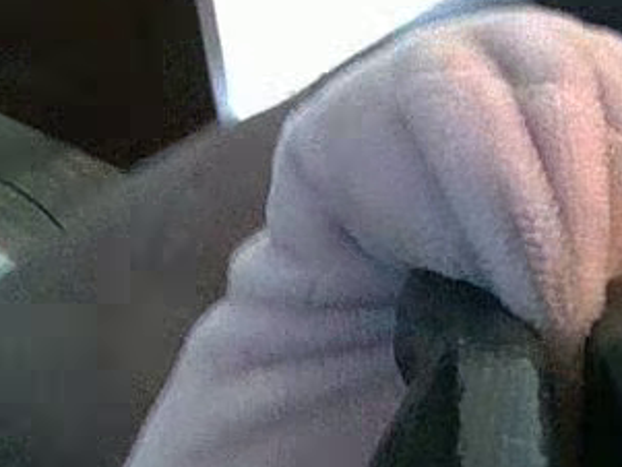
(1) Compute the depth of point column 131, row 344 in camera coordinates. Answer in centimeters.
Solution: Around 39.8 cm.
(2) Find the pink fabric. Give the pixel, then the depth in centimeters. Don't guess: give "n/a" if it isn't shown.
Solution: column 492, row 158, 8.4 cm
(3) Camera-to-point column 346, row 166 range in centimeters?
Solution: The camera is 10.1 cm from point column 346, row 166.
